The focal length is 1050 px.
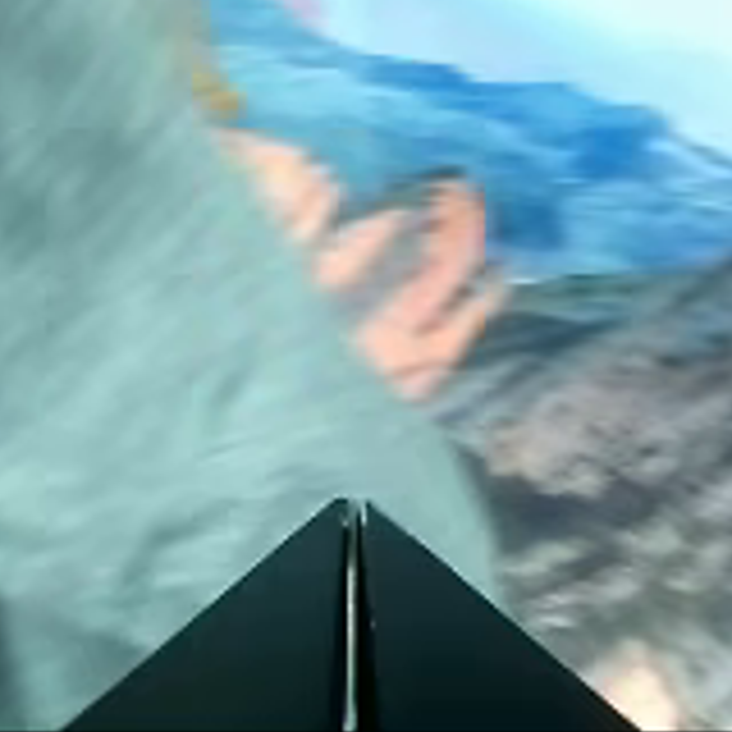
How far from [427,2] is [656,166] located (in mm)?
282

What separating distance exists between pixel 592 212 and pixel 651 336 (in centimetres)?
11.8

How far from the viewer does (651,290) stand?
0.666 m

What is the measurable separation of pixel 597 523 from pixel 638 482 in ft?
0.117

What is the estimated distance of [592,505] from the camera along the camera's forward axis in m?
0.580

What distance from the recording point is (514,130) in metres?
0.785

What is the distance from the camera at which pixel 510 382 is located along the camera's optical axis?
638 mm

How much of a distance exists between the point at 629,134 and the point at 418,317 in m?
0.219

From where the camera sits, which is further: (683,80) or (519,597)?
(683,80)

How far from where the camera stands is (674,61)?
31.52 inches

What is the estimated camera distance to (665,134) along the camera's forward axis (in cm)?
75.7

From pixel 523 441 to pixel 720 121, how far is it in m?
0.306

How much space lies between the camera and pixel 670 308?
0.655 m

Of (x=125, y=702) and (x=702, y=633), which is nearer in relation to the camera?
(x=125, y=702)

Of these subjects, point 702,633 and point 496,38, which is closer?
point 702,633

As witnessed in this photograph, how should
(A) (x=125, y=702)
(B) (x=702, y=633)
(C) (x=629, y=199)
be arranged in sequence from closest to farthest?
(A) (x=125, y=702), (B) (x=702, y=633), (C) (x=629, y=199)

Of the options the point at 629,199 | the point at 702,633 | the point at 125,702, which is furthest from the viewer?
the point at 629,199

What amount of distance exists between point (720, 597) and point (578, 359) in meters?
0.169

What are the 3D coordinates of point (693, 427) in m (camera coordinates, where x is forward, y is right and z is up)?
(0.602, 0.186, -0.035)

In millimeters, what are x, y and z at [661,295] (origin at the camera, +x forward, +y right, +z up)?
(663, 184, 44)

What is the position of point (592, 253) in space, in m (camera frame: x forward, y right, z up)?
(0.695, 0.148, 0.073)

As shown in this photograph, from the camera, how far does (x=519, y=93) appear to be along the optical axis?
2.662 ft

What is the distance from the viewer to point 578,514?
0.578 meters
